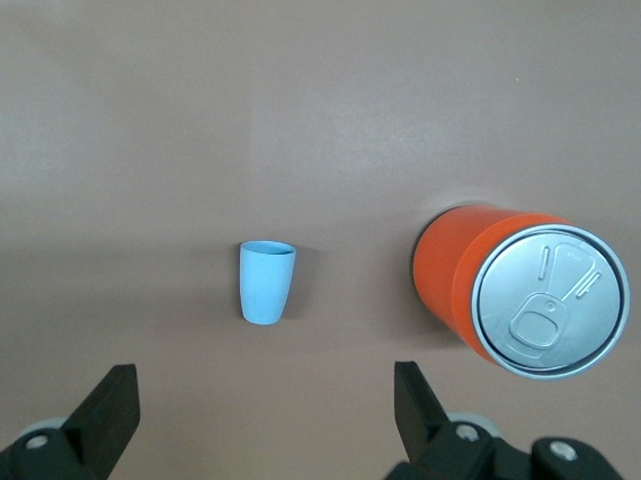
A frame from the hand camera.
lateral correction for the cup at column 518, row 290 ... 24.3 cm to the right
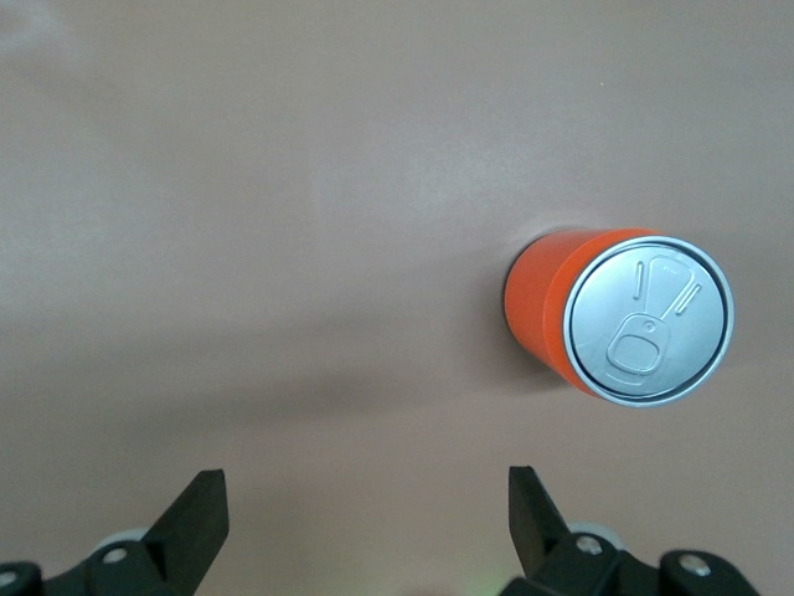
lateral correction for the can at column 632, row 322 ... 23.1 cm to the right
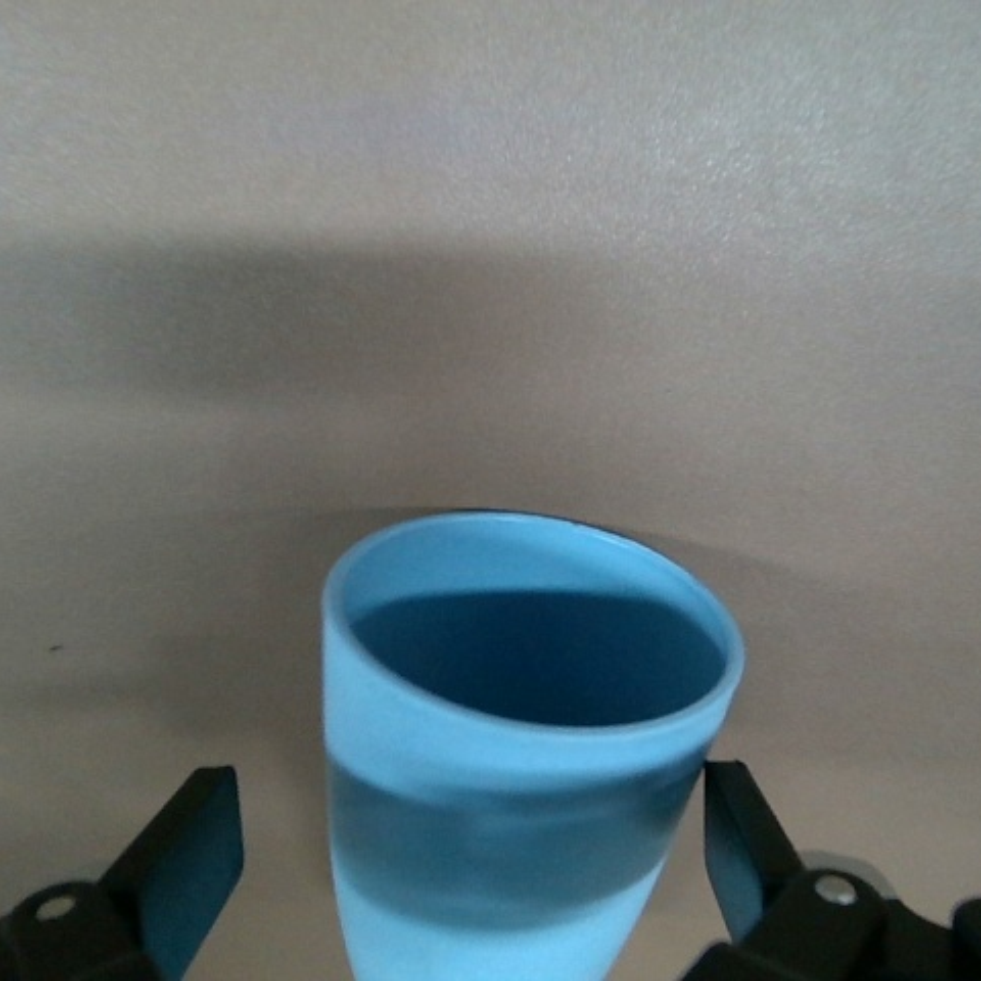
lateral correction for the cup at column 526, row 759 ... 1.0 cm to the right
